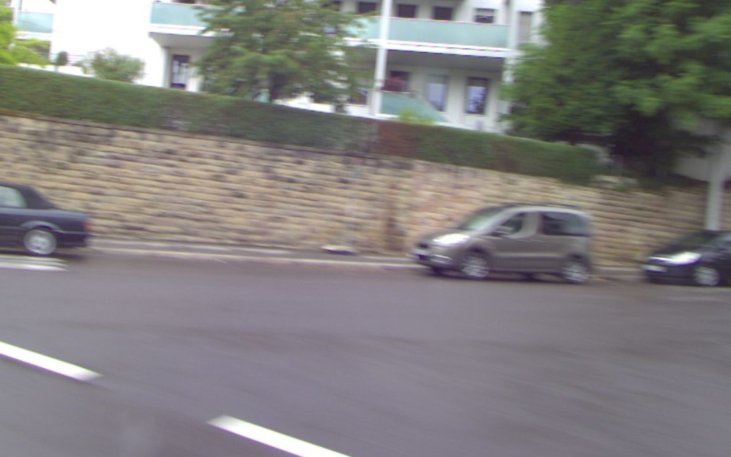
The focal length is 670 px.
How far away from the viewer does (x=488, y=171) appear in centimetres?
2157

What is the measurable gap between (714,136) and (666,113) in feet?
8.81

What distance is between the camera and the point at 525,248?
53.3 feet

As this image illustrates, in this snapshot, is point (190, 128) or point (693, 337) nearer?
point (693, 337)

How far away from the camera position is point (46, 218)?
12065 mm

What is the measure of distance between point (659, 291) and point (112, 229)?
1354 cm

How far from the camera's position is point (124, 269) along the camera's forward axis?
11.8 m

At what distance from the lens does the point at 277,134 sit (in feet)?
63.2

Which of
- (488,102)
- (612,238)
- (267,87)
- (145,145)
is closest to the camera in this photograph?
(145,145)

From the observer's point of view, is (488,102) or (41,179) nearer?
(41,179)

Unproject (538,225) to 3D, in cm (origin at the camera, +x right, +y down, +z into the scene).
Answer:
(393, -8, 1644)

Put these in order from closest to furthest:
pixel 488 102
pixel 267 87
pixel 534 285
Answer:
pixel 534 285
pixel 267 87
pixel 488 102

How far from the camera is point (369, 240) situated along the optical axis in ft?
65.7

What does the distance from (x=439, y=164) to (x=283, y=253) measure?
6128 millimetres

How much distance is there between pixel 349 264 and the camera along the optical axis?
16.7 metres

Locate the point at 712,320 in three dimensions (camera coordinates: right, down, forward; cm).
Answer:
(599, 153, 1285)

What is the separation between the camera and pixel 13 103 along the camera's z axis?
53.8ft

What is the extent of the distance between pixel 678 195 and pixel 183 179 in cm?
1676

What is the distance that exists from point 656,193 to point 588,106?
3.74 metres

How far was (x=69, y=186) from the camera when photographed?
54.7 feet

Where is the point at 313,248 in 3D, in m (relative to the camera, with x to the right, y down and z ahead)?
(-1.53, 0.55, 19.34)

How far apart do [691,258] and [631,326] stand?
833 cm

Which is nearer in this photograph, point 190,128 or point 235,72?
point 190,128
